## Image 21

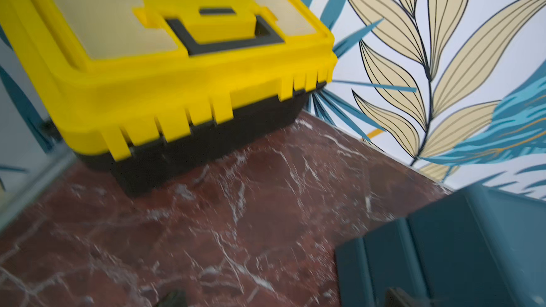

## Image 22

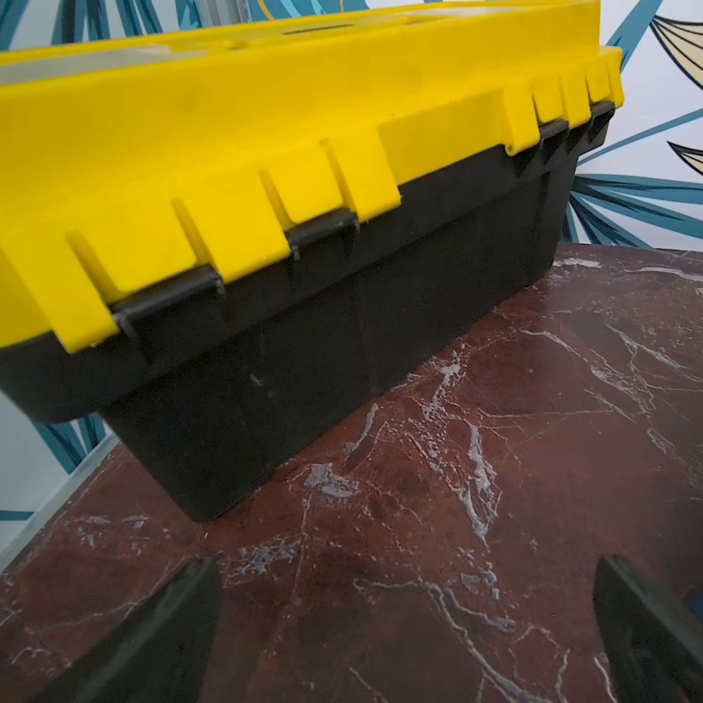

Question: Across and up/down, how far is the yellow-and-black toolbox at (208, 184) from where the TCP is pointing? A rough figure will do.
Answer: 6 centimeters left and 8 centimeters up

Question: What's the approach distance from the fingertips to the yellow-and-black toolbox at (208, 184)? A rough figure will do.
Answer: 6 centimeters

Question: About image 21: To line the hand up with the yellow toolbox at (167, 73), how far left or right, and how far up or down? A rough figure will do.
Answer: 10 centimeters left and 8 centimeters up

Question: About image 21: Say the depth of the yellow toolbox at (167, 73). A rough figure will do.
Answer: 18 centimeters

